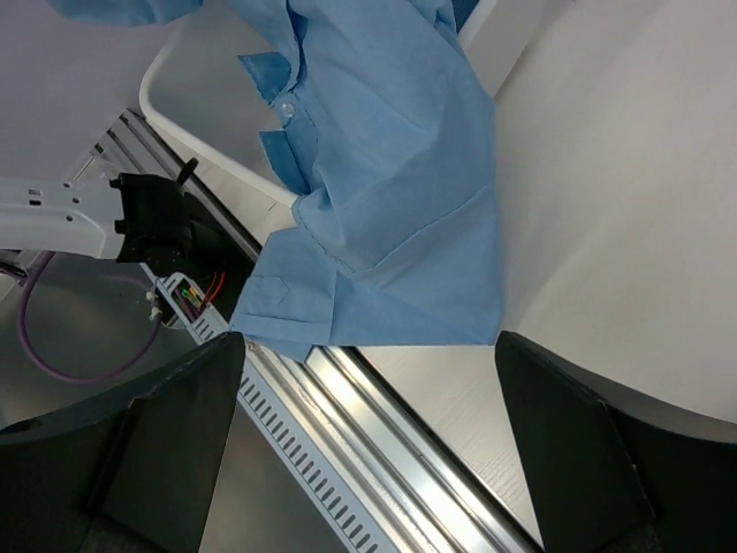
camera range to point 582,498:
9 centimetres.
point 86,25 depth value:
57 centimetres.
3D dist point 48,296 to point 76,251:
32 centimetres.
range to point 424,203:
31 centimetres.
closer: point 48,296 or point 76,251:
Point 76,251.
camera-to-point 283,494 distance:
47 centimetres.
point 86,25 ↔ point 582,498 distance:
74 centimetres.
